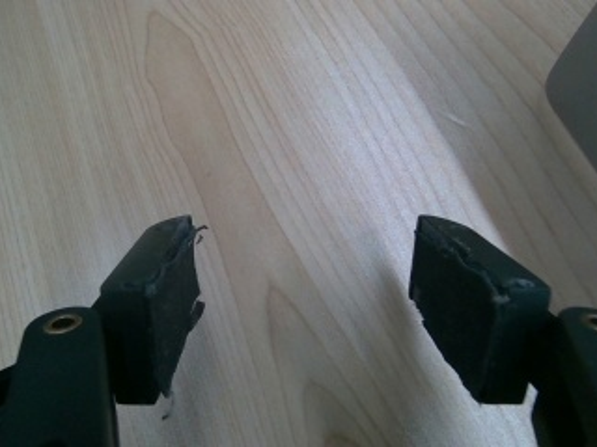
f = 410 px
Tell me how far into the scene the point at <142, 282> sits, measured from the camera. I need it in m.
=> about 0.068 m
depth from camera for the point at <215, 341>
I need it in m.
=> about 0.127 m
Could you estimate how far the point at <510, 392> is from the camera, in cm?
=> about 7.5 cm
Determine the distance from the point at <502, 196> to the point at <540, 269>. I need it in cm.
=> about 2.5 cm
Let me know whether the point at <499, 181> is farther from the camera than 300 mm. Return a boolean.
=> false
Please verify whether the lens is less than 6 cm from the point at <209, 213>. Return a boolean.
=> false
